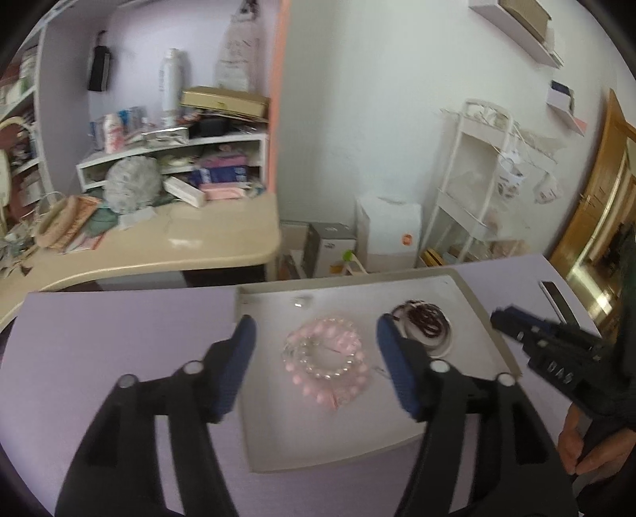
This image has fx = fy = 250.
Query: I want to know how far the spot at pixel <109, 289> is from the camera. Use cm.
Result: The depth is 31.7 cm.
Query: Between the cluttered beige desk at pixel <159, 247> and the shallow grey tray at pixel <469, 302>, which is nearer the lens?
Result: Pretty sure it's the shallow grey tray.
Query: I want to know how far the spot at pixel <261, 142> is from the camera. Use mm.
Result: About 447 mm.
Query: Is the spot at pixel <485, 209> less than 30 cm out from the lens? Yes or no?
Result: no
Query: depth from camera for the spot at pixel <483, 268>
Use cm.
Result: Somewhere near 37.3 cm.
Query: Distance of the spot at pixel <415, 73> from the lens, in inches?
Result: Roughly 21.2 in.
